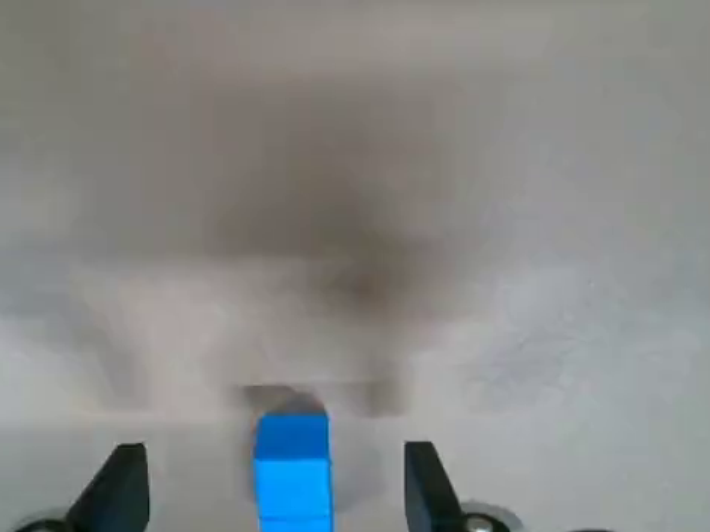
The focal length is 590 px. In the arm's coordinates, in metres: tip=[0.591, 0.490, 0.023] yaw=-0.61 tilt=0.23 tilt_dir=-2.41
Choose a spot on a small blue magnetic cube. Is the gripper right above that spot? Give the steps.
Small blue magnetic cube: pixel (290, 490)
Where the gripper would land: (280, 457)
Gap right in the image ≈ 0.004 m
Gap up in the image ≈ -0.004 m
Image right, in the arm's axes = (cos(yaw), sin(yaw)) = (cos(-0.61), sin(-0.61)) = (0.820, -0.573)
Image up, in the arm's axes = (-sin(yaw), cos(yaw)) = (0.573, 0.820)
Move = gap right * image right + gap up * image up = 0.004 * (0.820, -0.573) + (-0.004) * (0.573, 0.820) = (0.001, -0.006) m
Target = tip + move = (0.591, 0.490) + (0.001, -0.006) = (0.592, 0.484) m
Distance to move = sqrt(0.001^2 + (-0.006)^2) = 0.006 m
Lined up (within 0.02 m)? 0.006 < 0.02, so yes
